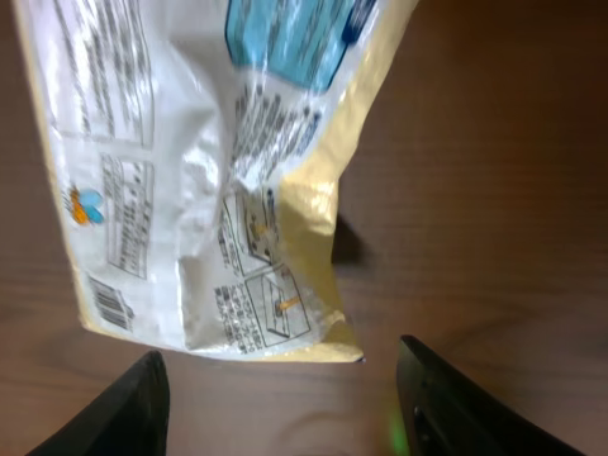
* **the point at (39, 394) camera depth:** 0.264 m
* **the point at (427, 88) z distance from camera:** 0.159 m
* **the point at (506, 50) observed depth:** 0.153 m
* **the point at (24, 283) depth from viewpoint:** 0.206 m
